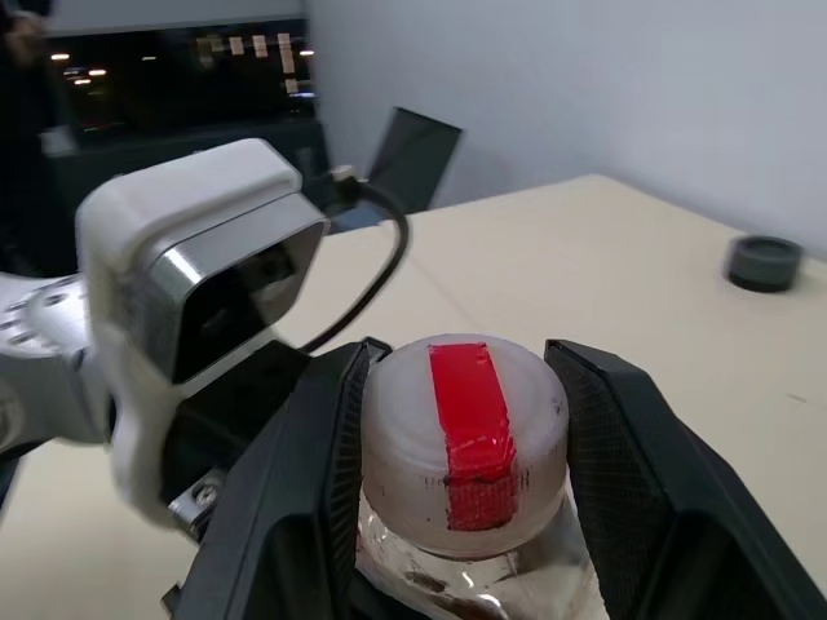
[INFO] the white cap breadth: 33 millimeters.
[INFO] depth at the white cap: 81 millimeters.
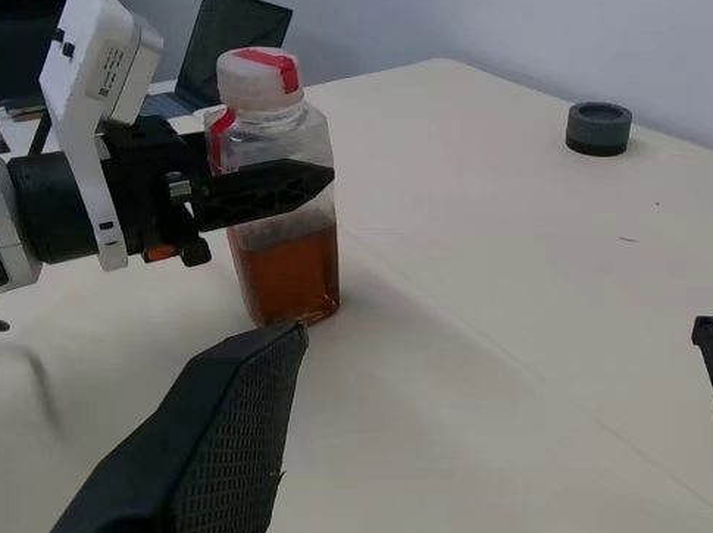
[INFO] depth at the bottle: 314 millimeters.
